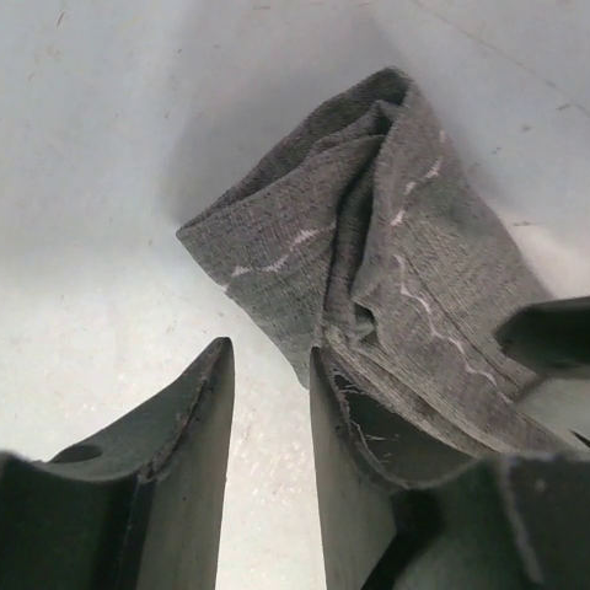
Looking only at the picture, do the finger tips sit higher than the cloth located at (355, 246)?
No.
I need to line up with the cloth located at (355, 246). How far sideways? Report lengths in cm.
2.8 cm to the right.
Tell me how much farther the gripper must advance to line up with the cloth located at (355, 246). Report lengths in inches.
Still 1.4 in.
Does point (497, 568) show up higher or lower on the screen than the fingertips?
In the photo, point (497, 568) appears lower than the fingertips.
